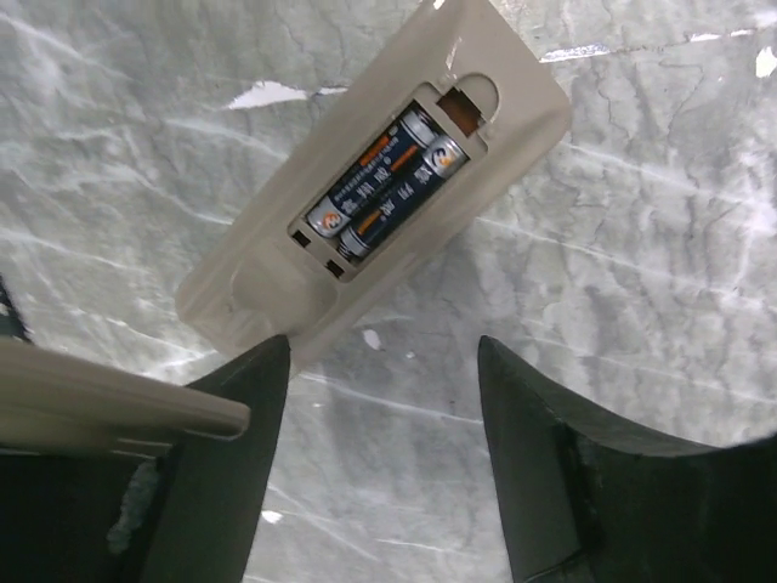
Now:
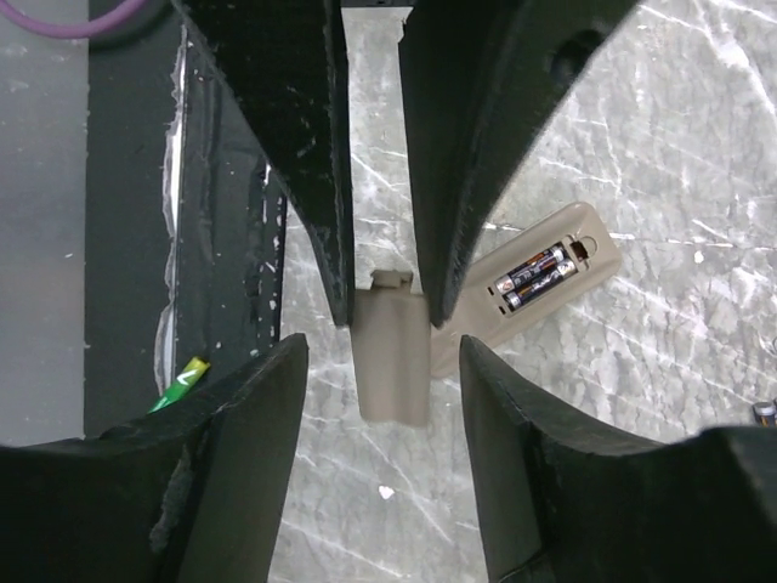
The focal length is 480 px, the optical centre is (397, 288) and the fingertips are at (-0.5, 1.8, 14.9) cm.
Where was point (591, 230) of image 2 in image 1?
[479, 56]
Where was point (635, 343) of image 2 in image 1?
[626, 265]
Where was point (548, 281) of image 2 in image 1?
[411, 191]
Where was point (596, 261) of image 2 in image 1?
[507, 125]
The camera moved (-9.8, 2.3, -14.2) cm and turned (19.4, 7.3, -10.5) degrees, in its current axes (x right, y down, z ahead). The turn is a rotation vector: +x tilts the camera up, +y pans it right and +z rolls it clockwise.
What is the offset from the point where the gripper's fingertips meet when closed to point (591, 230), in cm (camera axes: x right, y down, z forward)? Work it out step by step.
Match in image 1: (479, 56)
Lens distortion: small
Corrected for the turn = (479, 56) rotated by (-19.4, -7.3, 10.5) degrees = (435, 247)
Parallax in x = 435 - 591 = -156 px
Pixels from centre = 435 - 397 = 38 px
Depth = (focal length * move right - pixels from centre * move ahead) / parallax = (480 * (-9.8) - 38 * (-14.2)) / (-156) = (-4704 - (-539.6)) / (-156) = -4164.4 / (-156) = 26.7 cm
Right of the camera = (x - centre x) * depth / focal length = (591 - 397) * 26.7 / 480 = 10.8 cm
Down from the camera = (y - centre y) * depth / focal length = (230 - 288) * 26.7 / 480 = -3.2 cm
From the fingertips = (right, down, depth) - fingertips = (10.8, -3.2, 26.7) - (-0.5, 1.8, 14.9) = (11.3, -5.0, 11.8) cm
Between the fingers? no
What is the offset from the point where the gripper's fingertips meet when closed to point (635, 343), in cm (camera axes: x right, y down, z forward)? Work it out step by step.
Match in image 1: (626, 265)
Lens distortion: small
Corrected for the turn = (626, 265) rotated by (-19.4, -7.3, 10.5) degrees = (550, 466)
Parallax in y = 466 - 343 = 123 px
Pixels from centre = 466 - 288 = 178 px
Depth = (focal length * move down - pixels from centre * move ahead) / parallax = (480 * 2.3 - 178 * (-14.2)) / 123 = (1104 - (-2527.6)) / 123 = 3631.6 / 123 = 29.5 cm
Right of the camera ≈ 14.8 cm
Down from the camera ≈ 3.4 cm
From the fingertips = (right, down, depth) - fingertips = (14.8, 3.4, 29.5) - (-0.5, 1.8, 14.9) = (15.3, 1.6, 14.6) cm
Between the fingers? no
